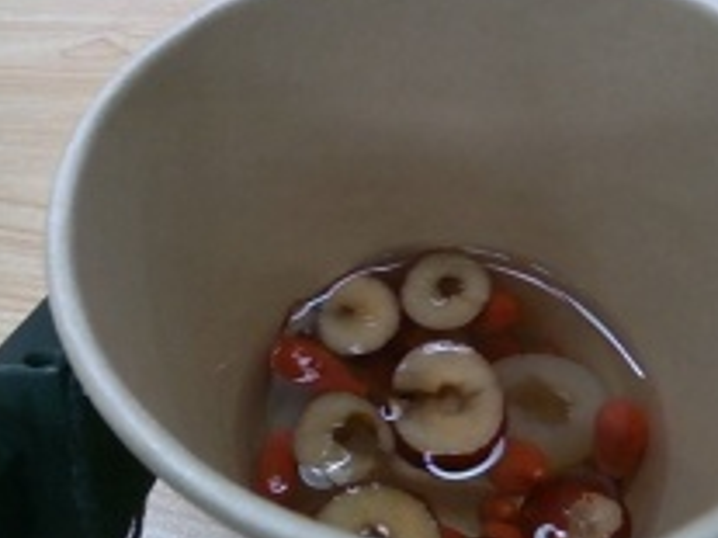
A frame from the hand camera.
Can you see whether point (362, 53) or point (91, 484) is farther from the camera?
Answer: Point (362, 53).
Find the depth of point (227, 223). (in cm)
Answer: 10.4 cm.
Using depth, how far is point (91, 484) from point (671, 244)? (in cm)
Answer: 7.6 cm.
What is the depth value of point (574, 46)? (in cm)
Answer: 9.6 cm.
